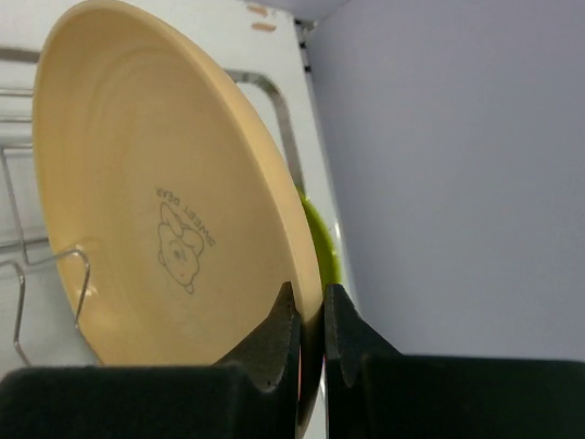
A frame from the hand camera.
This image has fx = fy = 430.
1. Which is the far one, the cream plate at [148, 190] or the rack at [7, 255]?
That's the rack.
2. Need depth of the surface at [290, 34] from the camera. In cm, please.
I'd say 47.1 cm.
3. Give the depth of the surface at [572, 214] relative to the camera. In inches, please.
I'd say 13.4 in.
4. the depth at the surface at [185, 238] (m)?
The depth is 0.191 m.
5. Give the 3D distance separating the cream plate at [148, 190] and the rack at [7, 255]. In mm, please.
approx 144 mm
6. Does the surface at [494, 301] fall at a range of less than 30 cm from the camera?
Nope.
